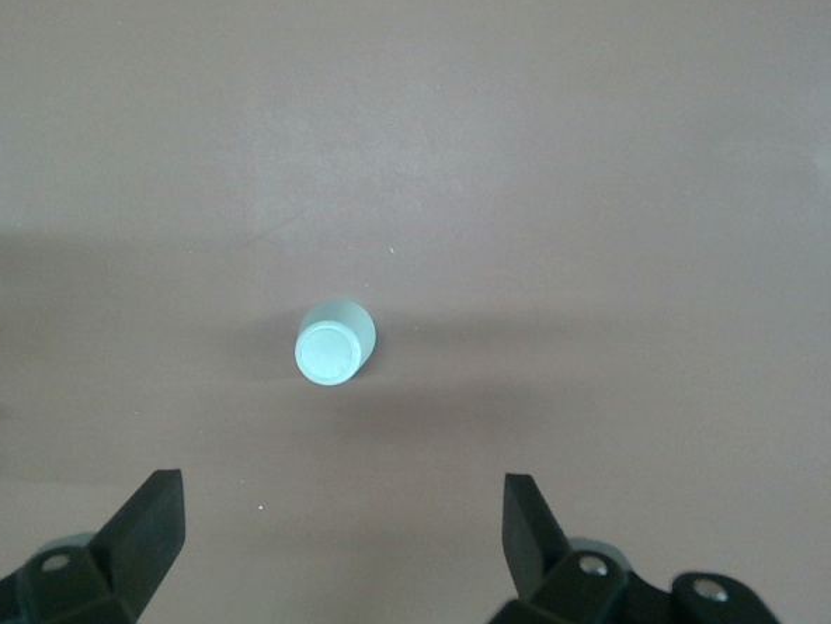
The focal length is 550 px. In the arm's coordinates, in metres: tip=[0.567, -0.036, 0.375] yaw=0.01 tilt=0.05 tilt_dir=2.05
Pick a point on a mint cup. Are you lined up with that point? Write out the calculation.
Mint cup: pixel (333, 345)
Going straight down, the gripper lands at: (379, 321)
Offset right in the picture ≈ -0.037 m
Offset up in the picture ≈ -0.008 m
Picture right, in the arm's axes = (cos(yaw), sin(yaw)) = (cos(0.01), sin(0.01)) = (1.000, 0.010)
Picture up, in the arm's axes = (-sin(yaw), cos(yaw)) = (-0.010, 1.000)
Move = offset right × picture right + offset up × picture up = -0.037 × (1.000, 0.010) + (-0.008) × (-0.010, 1.000) = (-0.037, -0.008) m
New position = tip + move = (0.567, -0.036) + (-0.037, -0.008) = (0.530, -0.044) m
Length of the move = √((-0.037)² + (-0.008)²) = 0.038 m
Lined up (within 0.02 m)? 0.038 ≥ 0.02, so no
